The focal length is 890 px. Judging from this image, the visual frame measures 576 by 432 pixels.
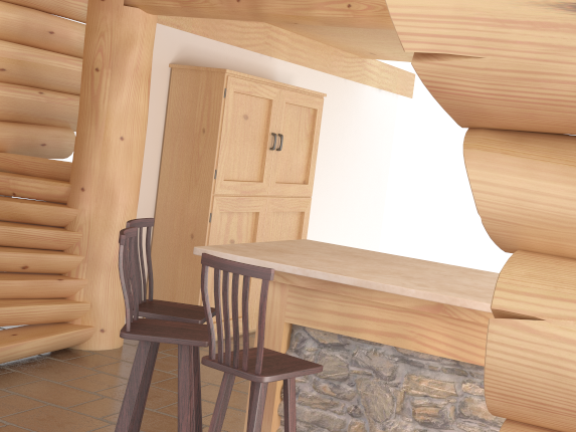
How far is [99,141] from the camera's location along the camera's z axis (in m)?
7.24

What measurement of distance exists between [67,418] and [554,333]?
13.5ft

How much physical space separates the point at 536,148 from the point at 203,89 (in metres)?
5.70

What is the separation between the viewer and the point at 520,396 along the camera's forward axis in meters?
2.25

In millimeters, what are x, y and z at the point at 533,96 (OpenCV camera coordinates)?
(621, -302, 2213)

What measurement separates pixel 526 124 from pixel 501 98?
110 millimetres

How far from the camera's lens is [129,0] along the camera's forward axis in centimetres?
716

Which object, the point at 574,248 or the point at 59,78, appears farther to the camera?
the point at 59,78

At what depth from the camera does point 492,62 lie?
2228mm

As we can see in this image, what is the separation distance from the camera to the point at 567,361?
2.14 m

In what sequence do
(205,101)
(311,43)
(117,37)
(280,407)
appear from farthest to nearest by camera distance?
(311,43)
(205,101)
(117,37)
(280,407)

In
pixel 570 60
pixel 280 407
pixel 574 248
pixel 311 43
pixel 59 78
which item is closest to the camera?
pixel 570 60

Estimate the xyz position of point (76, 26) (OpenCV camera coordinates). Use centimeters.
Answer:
(-198, -179, 863)

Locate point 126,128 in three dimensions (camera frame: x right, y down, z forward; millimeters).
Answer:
(-1292, -708, 7322)

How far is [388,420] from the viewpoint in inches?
169

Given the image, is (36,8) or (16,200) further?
(36,8)

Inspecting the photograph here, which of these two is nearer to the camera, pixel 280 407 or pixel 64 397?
pixel 280 407

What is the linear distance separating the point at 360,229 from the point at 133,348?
4962 millimetres

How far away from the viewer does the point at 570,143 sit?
2333 mm

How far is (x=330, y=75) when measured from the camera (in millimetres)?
10538

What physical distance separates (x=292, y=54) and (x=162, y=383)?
173 inches

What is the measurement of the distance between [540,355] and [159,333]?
100 inches

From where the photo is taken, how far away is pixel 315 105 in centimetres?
907
